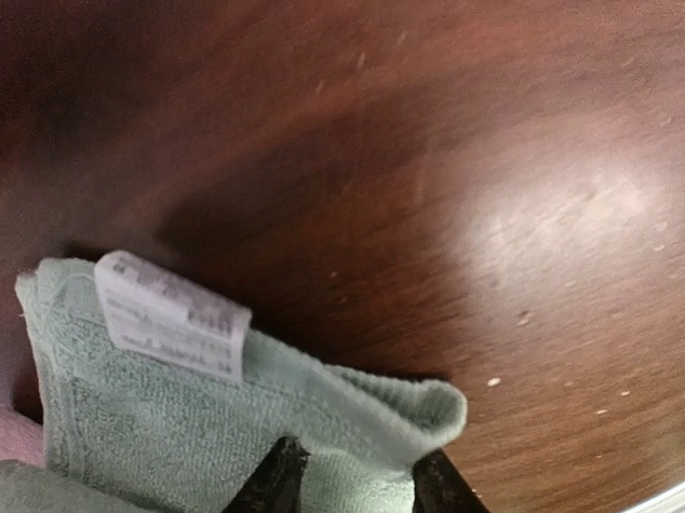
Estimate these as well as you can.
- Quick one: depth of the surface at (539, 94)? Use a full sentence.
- The surface at (539, 94) appears at a camera distance of 5.8 centimetres.
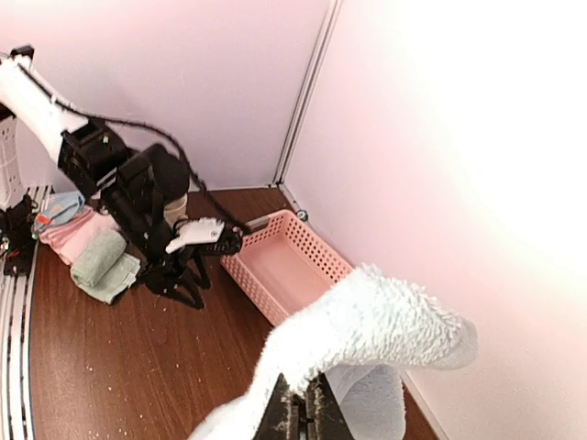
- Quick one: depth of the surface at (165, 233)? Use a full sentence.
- The surface at (165, 233) appears at a camera distance of 36.9 centimetres.
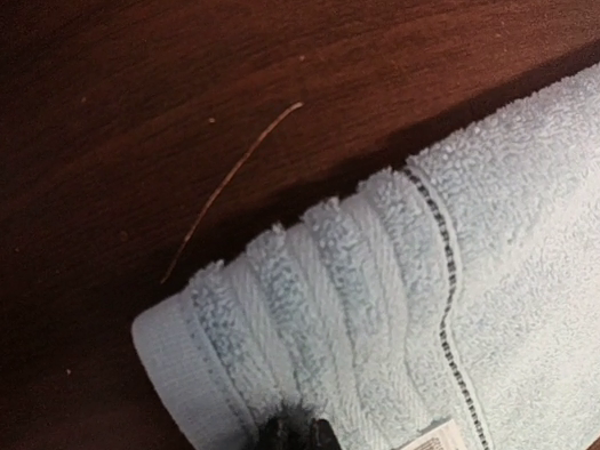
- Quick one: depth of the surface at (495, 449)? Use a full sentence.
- The surface at (495, 449) appears at a camera distance of 10.2 centimetres.
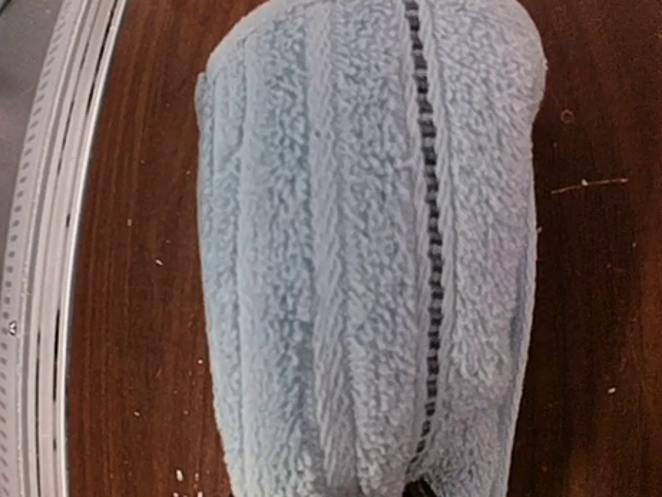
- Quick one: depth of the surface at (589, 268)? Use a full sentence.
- The surface at (589, 268) appears at a camera distance of 9.4 centimetres.
